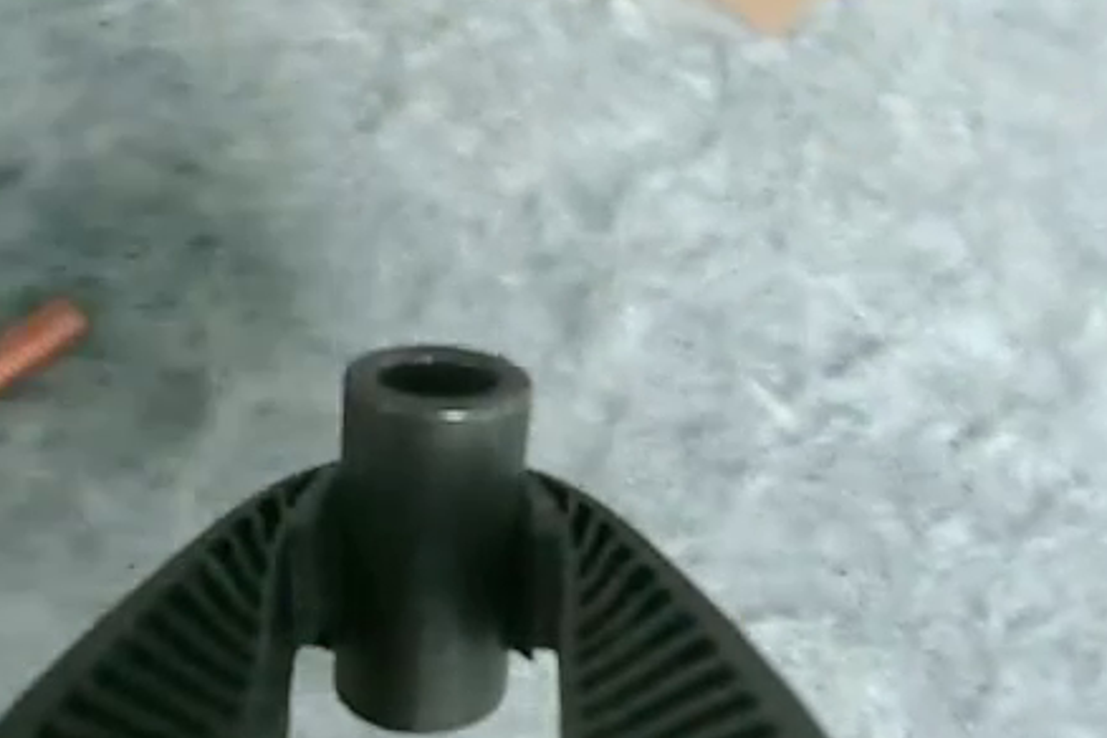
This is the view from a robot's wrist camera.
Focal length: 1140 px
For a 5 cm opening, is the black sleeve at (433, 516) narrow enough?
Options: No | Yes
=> Yes
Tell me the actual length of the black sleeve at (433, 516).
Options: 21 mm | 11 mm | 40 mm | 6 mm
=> 40 mm
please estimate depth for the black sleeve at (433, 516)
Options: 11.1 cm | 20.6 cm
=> 11.1 cm
